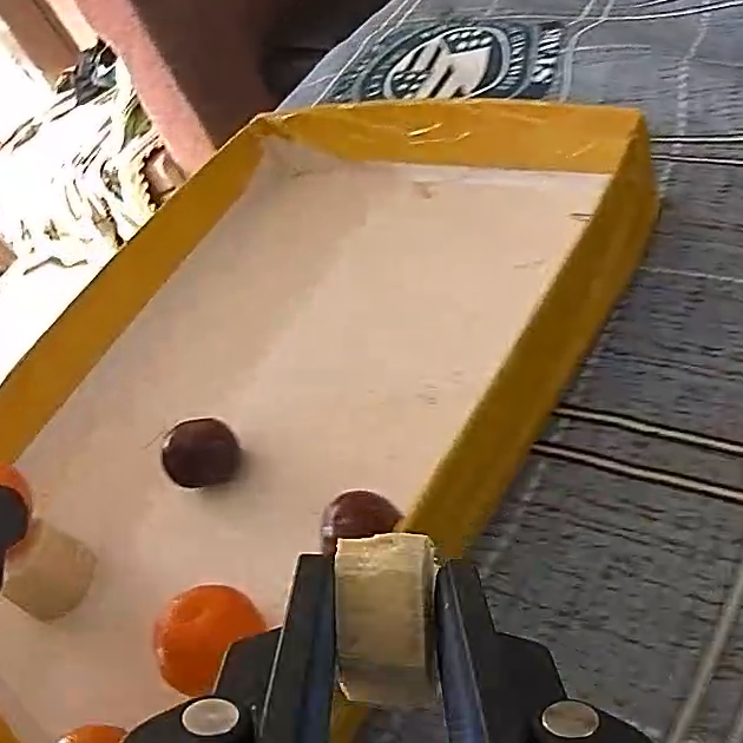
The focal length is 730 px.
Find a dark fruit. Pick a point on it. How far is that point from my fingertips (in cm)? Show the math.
Where the fingertips would meet: pixel (382, 589), depth: about 12.9 cm
Dark fruit: pixel (199, 451), depth: about 25.6 cm
Forward = object depth - fingertip depth = 25.6 - 12.9 = 12.7 cm
Right of the fingertips: about -6.5 cm
Down from the fingertips: about -1.4 cm
Total distance = sqrt(forward^2 + right^2 + down^2) = sqrt(12.7^2 + (-6.5)^2 + (-1.4)^2) = 14.3 cm
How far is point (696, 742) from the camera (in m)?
0.151
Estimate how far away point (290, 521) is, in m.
0.245
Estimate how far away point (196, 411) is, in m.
0.303
